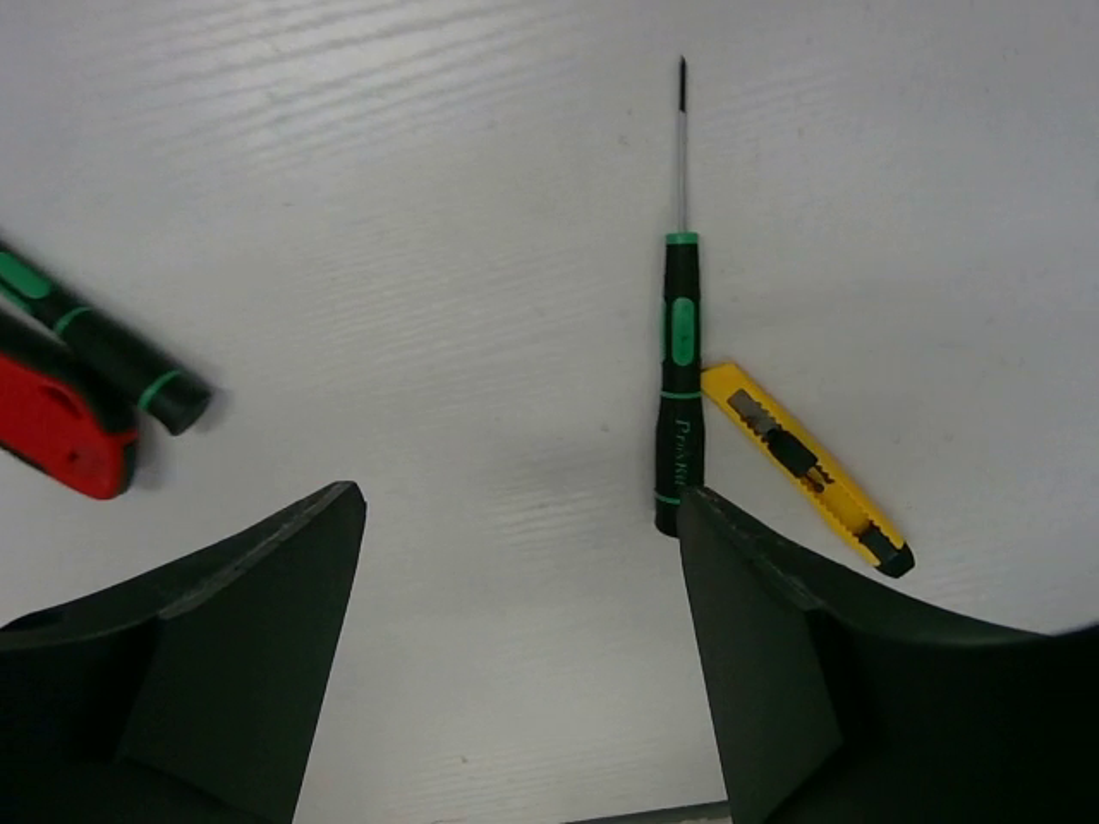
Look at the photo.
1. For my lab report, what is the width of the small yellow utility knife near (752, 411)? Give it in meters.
0.015 metres
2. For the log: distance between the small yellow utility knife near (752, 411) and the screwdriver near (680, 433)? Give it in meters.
0.025 metres
